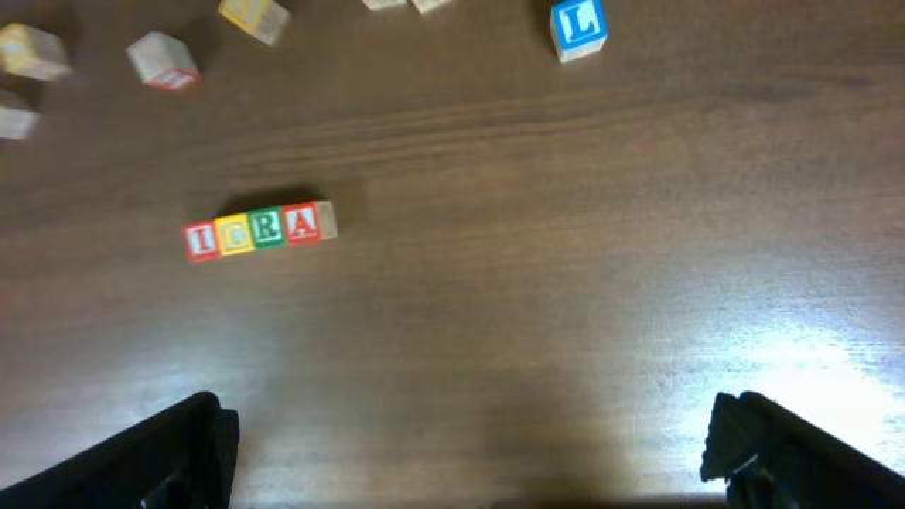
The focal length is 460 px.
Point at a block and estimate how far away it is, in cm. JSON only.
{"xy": [580, 28], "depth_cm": 30.3}
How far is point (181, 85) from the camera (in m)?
0.389
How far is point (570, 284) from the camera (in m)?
0.358
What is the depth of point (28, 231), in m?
0.438
